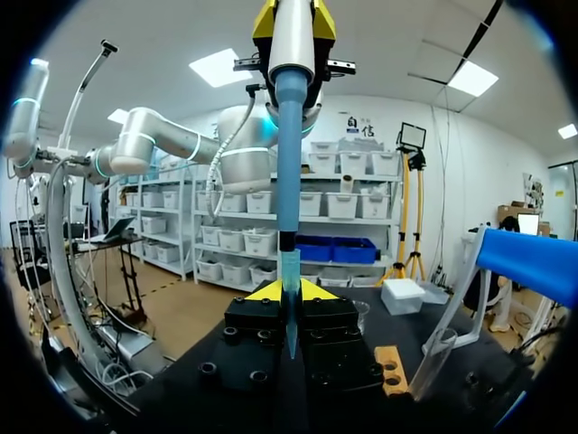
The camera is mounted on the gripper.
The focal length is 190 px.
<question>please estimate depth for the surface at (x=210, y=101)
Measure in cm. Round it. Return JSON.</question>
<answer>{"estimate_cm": 243}</answer>
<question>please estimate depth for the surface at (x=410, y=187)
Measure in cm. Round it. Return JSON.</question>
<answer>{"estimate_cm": 203}</answer>
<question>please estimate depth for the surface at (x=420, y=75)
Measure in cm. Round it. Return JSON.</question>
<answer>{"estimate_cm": 141}</answer>
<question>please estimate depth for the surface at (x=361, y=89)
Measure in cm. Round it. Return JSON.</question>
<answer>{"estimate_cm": 202}</answer>
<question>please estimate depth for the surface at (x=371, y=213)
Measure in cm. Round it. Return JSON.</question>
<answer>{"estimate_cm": 170}</answer>
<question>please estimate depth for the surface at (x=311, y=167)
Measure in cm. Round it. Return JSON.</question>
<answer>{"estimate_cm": 191}</answer>
